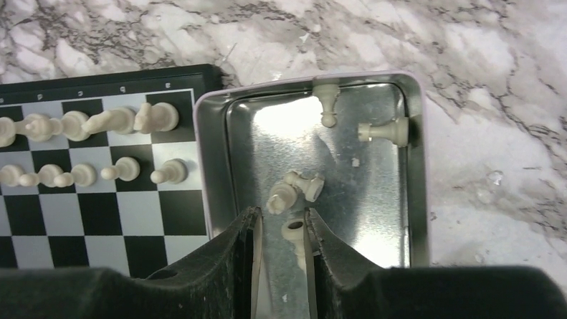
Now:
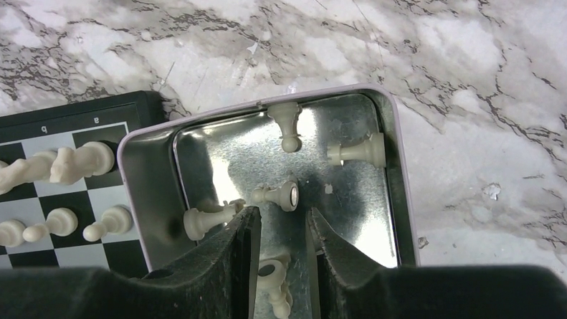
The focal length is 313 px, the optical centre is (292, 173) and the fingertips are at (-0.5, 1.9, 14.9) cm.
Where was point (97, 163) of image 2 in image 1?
[166, 120]
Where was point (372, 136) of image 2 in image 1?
[398, 119]
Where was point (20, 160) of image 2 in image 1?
[107, 111]
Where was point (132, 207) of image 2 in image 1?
[201, 155]
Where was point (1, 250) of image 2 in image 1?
[72, 189]
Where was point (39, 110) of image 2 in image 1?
[118, 73]
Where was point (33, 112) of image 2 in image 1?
[113, 74]
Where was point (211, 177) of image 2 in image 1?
[254, 143]
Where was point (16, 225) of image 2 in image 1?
[88, 168]
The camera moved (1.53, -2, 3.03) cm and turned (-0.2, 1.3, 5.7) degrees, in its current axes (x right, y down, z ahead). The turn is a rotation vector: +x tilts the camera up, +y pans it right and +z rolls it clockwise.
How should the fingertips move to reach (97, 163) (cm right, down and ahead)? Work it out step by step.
In image 1: (166, 120)
Lens distortion: small
With the camera's turn undone = (166, 120) rotated by (0.2, -1.3, -5.7) degrees = (153, 132)
Parallax in x = 153 - 97 = 56 px
Pixels from centre = 153 - 292 = -139 px
Depth = (focal length * move right - pixels from centre * move ahead) / parallax = (313 * 1.53 - (-139) * 3.03) / 56 = (478.89 - (-421.17)) / 56 = 900.06 / 56 = 16.1 cm
Right of the camera ≈ -10.2 cm
Down from the camera ≈ -0.6 cm
Offset = (right, down, depth) - fingertips = (-10.2, -0.6, 16.1) - (-0.5, 1.9, 14.9) = (-9.7, -2.5, 1.2) cm
Is that point where the fingertips would close? no
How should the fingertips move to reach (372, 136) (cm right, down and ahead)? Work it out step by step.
In image 1: (398, 119)
Lens distortion: small
With the camera's turn undone = (398, 119) rotated by (0.2, -1.3, -5.7) degrees = (384, 108)
Parallax in y = 108 - 136 = -28 px
Pixels from centre = 108 - 173 = -65 px
Depth = (focal length * move down - pixels from centre * move ahead) / parallax = (313 * (-2) - (-65) * 3.03) / (-28) = (-626 - (-196.95)) / (-28) = -429.05 / (-28) = 15.3 cm
Right of the camera = (x - centre x) * depth / focal length = (372 - 292) * 15.3 / 313 = 3.9 cm
Down from the camera = (y - centre y) * depth / focal length = (136 - 173) * 15.3 / 313 = -1.8 cm
Offset = (right, down, depth) - fingertips = (3.9, -1.8, 15.3) - (-0.5, 1.9, 14.9) = (4.4, -3.7, 0.4) cm
Is that point where the fingertips would close? no
